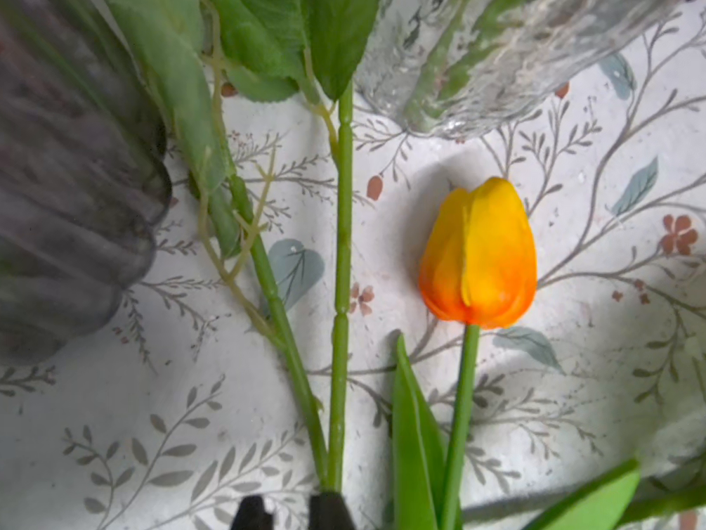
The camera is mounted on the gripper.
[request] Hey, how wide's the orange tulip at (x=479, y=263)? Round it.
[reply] 3 cm
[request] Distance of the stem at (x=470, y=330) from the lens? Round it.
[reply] 15 cm
